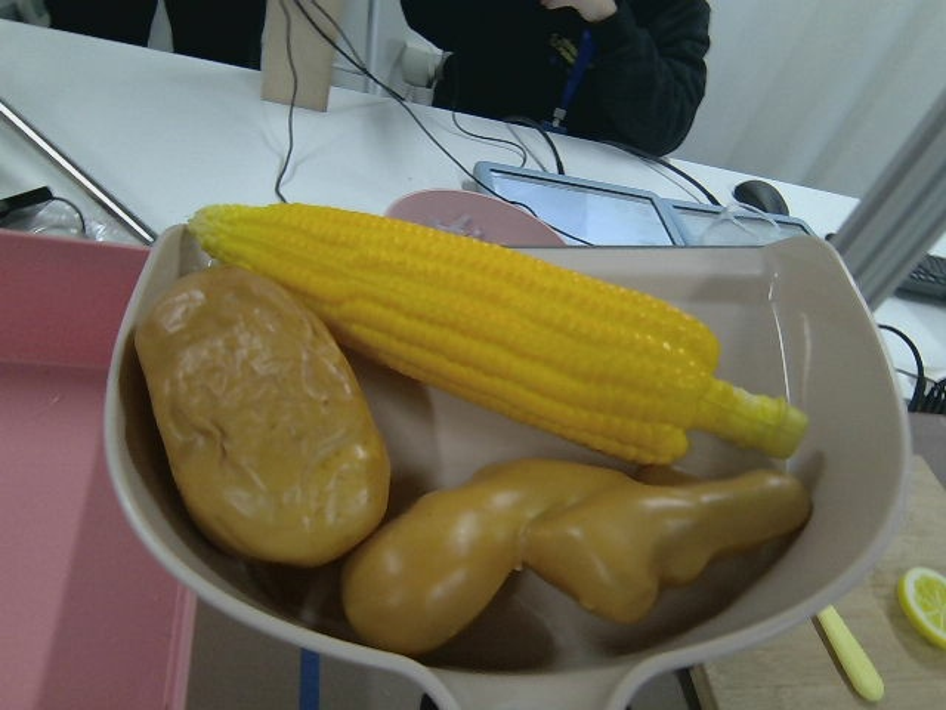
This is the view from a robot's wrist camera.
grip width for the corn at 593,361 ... 0.044 m
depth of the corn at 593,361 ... 0.180 m
